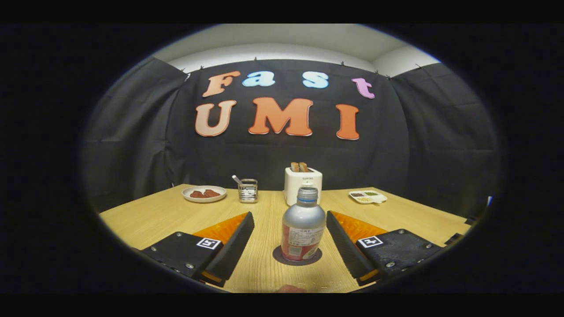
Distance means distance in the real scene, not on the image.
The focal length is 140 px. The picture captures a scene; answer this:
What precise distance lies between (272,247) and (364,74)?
1423 mm

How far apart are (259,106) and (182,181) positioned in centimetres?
80.8

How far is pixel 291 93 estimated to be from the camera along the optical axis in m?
0.841

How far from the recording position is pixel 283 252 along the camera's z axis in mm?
232

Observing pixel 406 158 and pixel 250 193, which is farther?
pixel 406 158

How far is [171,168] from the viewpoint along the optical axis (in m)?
0.803

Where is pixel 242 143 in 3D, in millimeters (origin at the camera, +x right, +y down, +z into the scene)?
(-263, -144, 842)

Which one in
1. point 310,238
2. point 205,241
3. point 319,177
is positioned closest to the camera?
point 205,241

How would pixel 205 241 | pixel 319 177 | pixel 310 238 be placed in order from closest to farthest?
pixel 205 241 → pixel 310 238 → pixel 319 177

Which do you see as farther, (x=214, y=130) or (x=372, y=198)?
(x=214, y=130)

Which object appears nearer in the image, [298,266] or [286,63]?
[298,266]

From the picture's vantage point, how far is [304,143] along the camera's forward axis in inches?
33.60

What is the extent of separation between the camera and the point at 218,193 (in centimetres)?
59.1

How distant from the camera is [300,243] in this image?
0.667 feet

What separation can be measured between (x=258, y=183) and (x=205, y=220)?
508 mm

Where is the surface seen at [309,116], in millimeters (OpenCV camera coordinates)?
(147, -343, 848)

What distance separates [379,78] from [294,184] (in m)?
1.294

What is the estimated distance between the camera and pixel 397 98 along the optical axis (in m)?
0.788

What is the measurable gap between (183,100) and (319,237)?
127.1 centimetres

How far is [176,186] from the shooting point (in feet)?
2.242

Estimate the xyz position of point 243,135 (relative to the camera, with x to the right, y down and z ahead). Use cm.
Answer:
(-25.3, -20.3, 84.0)

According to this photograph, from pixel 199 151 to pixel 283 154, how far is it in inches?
22.19

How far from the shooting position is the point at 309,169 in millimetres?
652
